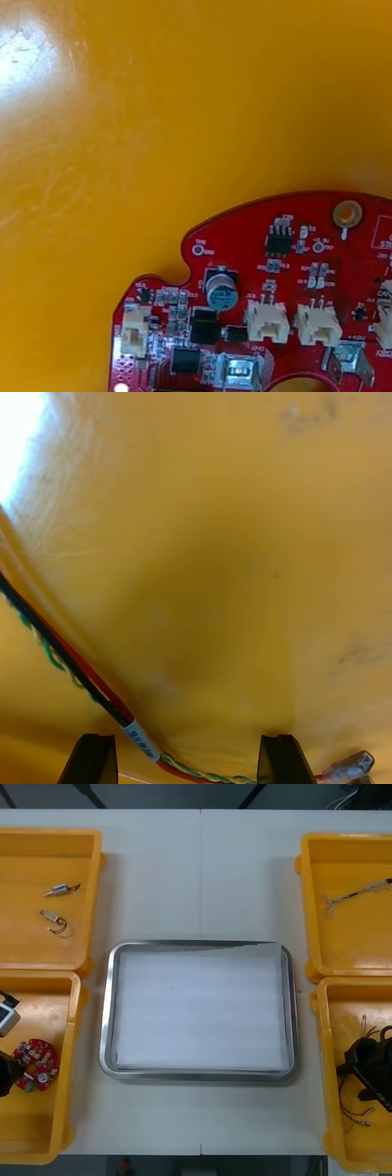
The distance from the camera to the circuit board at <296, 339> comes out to eleven centimetres.
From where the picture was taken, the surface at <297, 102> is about eleven centimetres away.
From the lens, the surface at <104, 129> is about eleven centimetres away.
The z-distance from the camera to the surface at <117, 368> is eleven centimetres.
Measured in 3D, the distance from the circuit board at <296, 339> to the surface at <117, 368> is four centimetres.
